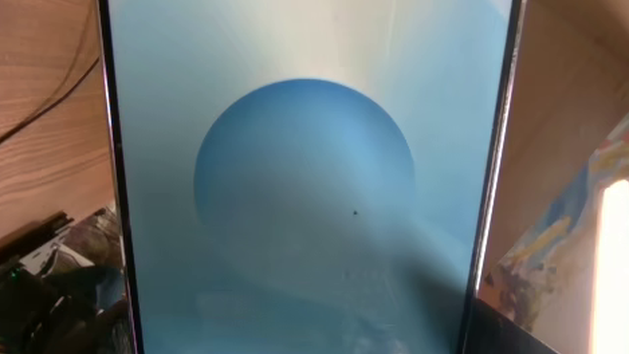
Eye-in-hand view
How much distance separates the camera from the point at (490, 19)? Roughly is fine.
Estimated at 7cm.
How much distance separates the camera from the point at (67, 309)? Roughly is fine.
Estimated at 52cm.
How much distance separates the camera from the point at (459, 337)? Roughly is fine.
Estimated at 9cm.
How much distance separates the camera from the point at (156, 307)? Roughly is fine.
Estimated at 8cm.
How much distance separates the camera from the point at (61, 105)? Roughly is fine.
Estimated at 44cm.
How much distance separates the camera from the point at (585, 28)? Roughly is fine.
Estimated at 85cm.
